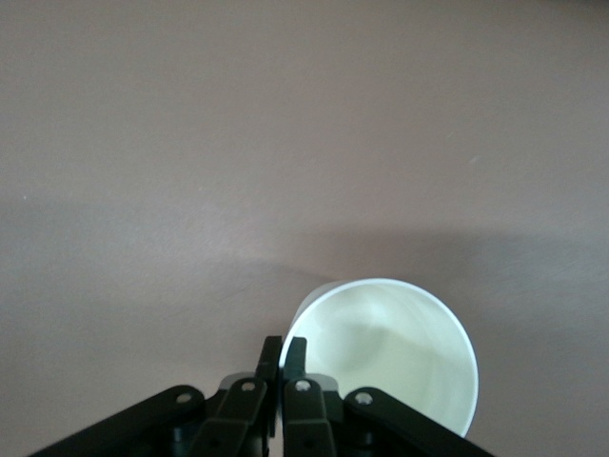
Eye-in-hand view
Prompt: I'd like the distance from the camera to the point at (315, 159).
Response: about 24.0 cm

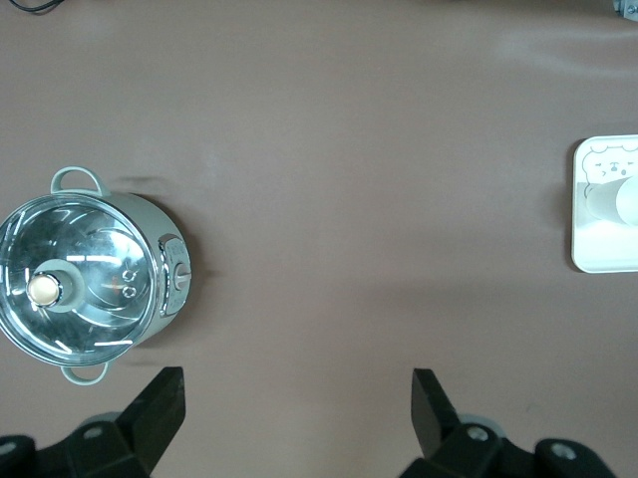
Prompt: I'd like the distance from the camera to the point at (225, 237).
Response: about 64.9 cm

